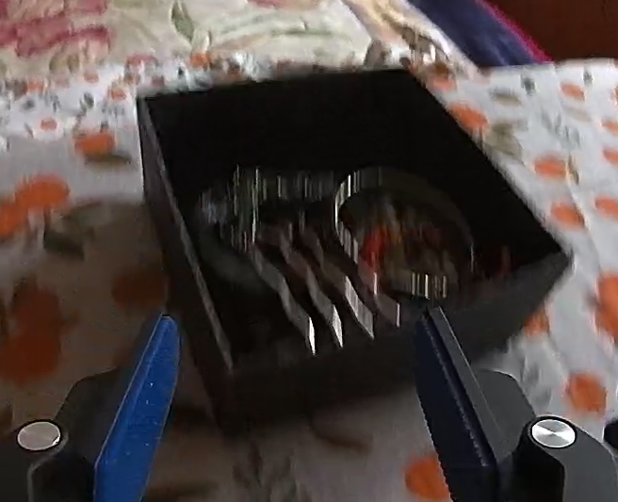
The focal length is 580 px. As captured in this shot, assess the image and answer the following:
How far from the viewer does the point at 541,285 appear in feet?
0.627

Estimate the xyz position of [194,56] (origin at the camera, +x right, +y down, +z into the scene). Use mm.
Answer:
(-169, -283, 808)

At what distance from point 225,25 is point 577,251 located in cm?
76.1

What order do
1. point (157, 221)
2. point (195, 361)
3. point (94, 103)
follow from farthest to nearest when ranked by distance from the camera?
1. point (94, 103)
2. point (157, 221)
3. point (195, 361)

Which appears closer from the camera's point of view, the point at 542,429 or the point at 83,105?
the point at 542,429

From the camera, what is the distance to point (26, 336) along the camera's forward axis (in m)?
0.203

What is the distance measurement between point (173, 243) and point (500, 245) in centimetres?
12.4

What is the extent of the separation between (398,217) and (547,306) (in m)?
0.083

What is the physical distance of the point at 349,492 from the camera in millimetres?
185

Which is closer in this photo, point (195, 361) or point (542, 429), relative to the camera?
point (542, 429)

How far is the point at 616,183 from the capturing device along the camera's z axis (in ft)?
1.034

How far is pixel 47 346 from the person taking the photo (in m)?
0.203

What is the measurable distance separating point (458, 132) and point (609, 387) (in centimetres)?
13.0

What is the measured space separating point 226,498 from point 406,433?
0.222ft

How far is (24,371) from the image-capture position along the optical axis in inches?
7.64

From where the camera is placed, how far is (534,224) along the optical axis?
0.203m

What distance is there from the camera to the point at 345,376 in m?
0.179

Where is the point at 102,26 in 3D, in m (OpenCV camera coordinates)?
(-0.336, -0.355, 0.843)

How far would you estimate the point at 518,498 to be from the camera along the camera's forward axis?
7.2 centimetres

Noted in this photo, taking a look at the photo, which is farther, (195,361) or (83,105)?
(83,105)

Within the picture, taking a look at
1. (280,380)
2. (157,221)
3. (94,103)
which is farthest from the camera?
(94,103)

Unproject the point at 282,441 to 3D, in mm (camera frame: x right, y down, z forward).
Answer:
(-9, 66, 194)

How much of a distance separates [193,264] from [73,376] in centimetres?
7.3
